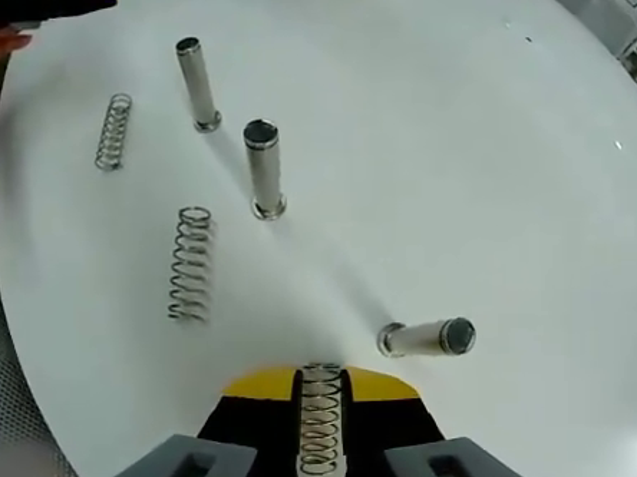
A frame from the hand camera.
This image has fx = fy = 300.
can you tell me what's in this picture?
a gripper with yellow and black fingers is over a white table with some metal pins and coiled springs on it.
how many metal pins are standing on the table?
three pins
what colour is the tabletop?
the tabletop is white.
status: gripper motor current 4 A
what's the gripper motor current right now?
the gripper motor current is 4 A.
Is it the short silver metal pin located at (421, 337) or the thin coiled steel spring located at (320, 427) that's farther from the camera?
the thin coiled steel spring
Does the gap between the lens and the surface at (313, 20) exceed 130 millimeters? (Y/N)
Y
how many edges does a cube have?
twelve edges
